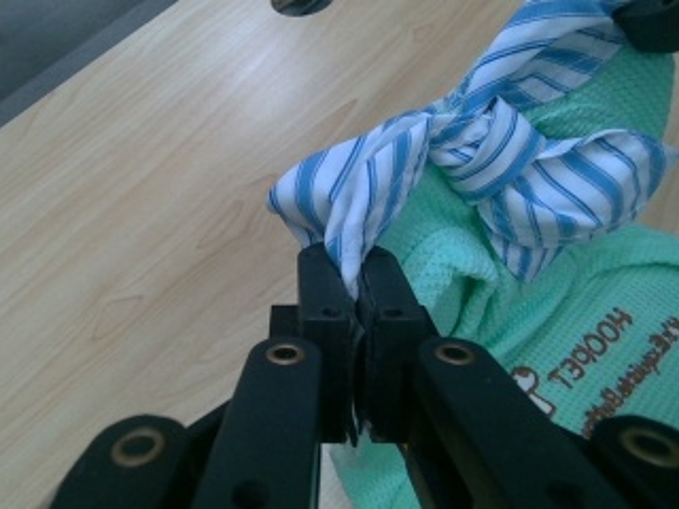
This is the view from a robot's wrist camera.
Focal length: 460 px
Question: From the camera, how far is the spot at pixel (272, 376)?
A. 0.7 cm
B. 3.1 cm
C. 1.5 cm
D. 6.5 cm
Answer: D

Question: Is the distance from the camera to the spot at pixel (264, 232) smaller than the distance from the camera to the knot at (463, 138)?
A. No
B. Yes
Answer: A

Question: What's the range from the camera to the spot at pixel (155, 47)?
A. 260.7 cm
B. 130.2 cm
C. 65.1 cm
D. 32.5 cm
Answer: D

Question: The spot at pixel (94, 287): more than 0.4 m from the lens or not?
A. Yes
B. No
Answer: B

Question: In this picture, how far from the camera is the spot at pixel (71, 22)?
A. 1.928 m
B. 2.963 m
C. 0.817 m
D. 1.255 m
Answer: D

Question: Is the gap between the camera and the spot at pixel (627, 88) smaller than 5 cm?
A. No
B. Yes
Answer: A

